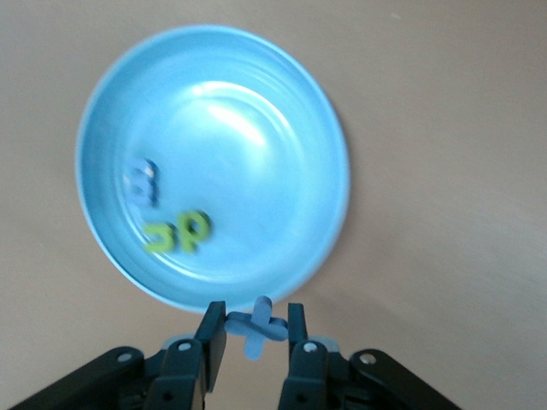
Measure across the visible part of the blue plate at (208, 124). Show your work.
Physical span ~ 19.8 cm
Edges: (77, 175), (347, 160)
Span in pixels = sqrt((347 - 77)**2 + (175 - 160)**2) = 270 px
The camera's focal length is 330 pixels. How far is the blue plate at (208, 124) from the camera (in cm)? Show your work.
Distance from the camera = focal length * physical span / span in pixels = 330 * 19.8 / 270 = 24.2 cm
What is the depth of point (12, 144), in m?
0.29
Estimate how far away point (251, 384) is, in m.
0.28
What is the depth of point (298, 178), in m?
0.24
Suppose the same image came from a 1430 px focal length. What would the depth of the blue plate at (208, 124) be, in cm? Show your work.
Distance from the camera = focal length * physical span / span in pixels = 1430 * 19.8 / 270 = 104.9 cm
